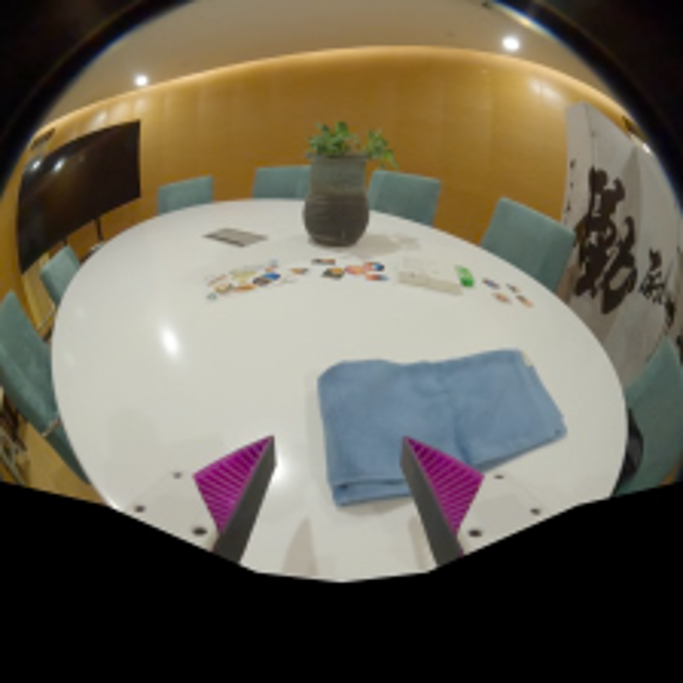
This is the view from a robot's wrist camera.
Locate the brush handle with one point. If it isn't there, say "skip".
skip
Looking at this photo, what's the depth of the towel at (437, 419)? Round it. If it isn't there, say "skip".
Looks like 28 cm.
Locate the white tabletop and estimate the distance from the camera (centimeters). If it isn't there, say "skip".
(184, 352), 38 cm
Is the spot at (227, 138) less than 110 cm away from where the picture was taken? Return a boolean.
False
